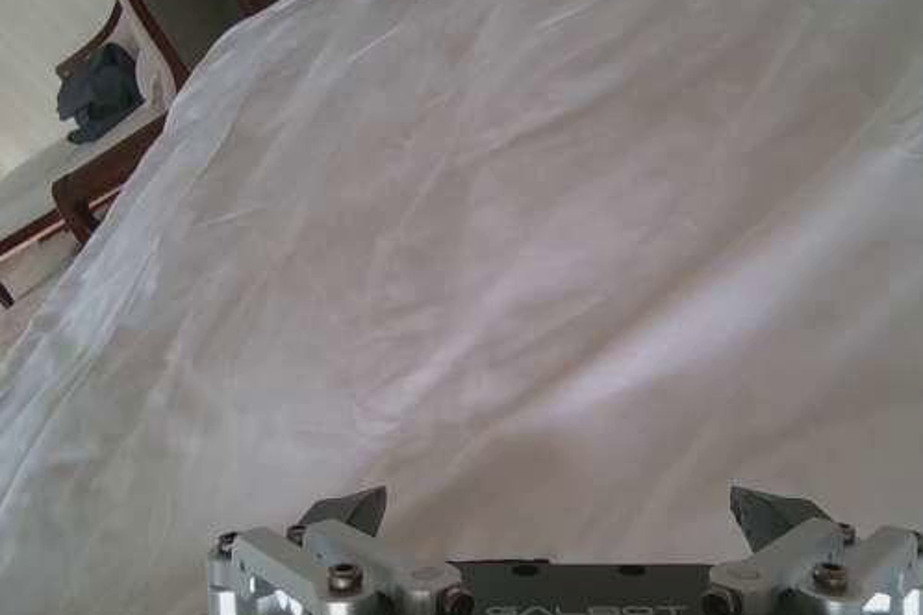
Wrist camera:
How wide is the black fabric at (99, 93) from the gripper's point of view? No need to be exact.
Answer:
Just about 36 centimetres.
distance from camera to the black fabric at (99, 93)? No need to be exact.
Answer:
Roughly 295 centimetres.
